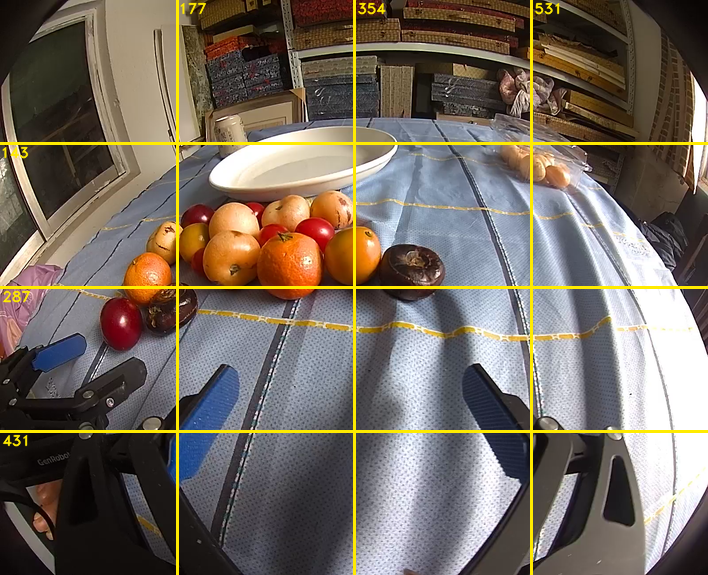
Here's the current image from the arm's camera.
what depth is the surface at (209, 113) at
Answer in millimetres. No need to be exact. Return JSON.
{"answer_mm": 1230}
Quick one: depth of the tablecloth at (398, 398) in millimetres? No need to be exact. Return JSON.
{"answer_mm": 129}
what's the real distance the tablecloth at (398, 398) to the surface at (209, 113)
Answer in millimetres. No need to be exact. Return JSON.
{"answer_mm": 1813}
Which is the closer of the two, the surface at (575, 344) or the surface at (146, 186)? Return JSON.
{"answer": "surface at (575, 344)"}
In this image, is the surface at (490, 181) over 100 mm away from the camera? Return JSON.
{"answer": true}
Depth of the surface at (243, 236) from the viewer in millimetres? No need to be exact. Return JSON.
{"answer_mm": 181}
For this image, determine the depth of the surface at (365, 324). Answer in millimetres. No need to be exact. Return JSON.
{"answer_mm": 166}
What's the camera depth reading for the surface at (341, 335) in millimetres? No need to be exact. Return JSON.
{"answer_mm": 162}
